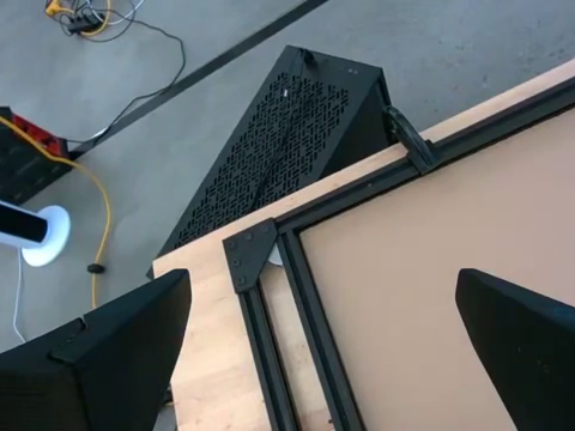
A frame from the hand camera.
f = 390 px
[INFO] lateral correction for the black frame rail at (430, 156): right
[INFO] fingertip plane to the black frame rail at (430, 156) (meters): 0.24
